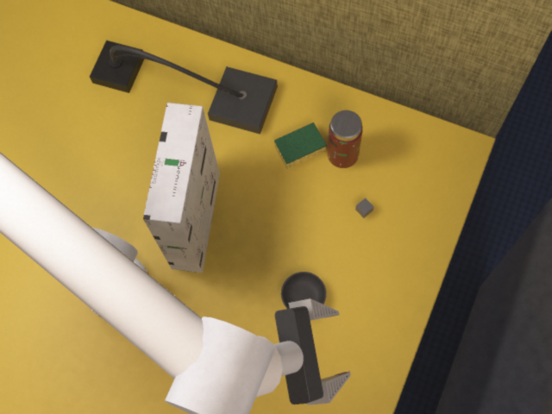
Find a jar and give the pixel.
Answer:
(344,139)

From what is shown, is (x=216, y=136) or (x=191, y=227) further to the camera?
(x=216, y=136)

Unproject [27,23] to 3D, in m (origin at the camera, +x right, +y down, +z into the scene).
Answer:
(-0.534, -0.394, 1.646)

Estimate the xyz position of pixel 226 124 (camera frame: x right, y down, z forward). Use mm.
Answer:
(-99, -165, 1536)

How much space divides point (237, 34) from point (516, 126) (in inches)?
45.49

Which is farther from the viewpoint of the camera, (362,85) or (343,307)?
(362,85)

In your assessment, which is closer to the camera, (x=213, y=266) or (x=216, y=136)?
(x=213, y=266)

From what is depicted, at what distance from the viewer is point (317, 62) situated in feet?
5.716

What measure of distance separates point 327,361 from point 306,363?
40.0 cm

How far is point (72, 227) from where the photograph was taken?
0.868 meters

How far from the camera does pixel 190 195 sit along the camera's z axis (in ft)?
4.027

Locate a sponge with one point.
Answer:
(300,145)

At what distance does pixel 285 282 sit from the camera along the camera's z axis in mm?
1395

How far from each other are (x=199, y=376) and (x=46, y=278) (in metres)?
0.709

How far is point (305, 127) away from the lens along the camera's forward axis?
1500 mm

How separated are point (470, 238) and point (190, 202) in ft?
4.509

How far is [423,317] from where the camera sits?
1.385m

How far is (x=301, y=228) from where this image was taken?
57.27 inches

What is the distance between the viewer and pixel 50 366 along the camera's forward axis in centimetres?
137.7
